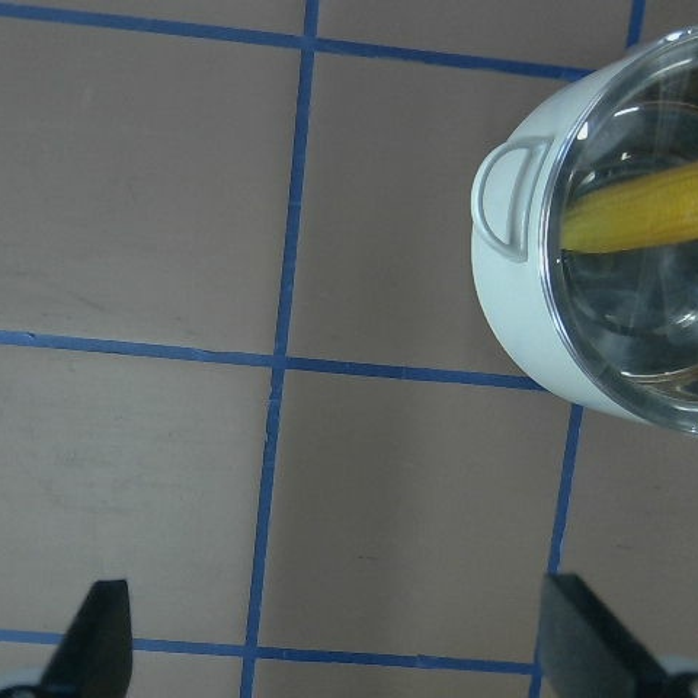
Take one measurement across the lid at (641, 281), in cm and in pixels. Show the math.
Actual size ≈ 20.7 cm
Endpoints: (641, 58), (641, 416)
Apparent size = 416 - 58 = 358 px
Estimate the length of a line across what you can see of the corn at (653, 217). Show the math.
Actual size ≈ 4.6 cm
Endpoints: (645, 176), (659, 245)
Apparent size = √((659 - 645)² + (245 - 176)²) = 70 px
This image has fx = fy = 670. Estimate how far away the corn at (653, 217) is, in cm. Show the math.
Distance from the camera = focal length · actual size / apparent size = 670 · 4.6 / 70 = 44.0 cm
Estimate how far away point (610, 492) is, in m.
0.545
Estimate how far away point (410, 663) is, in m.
0.554
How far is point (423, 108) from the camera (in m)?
0.507
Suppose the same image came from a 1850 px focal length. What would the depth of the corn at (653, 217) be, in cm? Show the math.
Distance from the camera = focal length · actual size / apparent size = 1850 · 4.6 / 70 = 121.6 cm
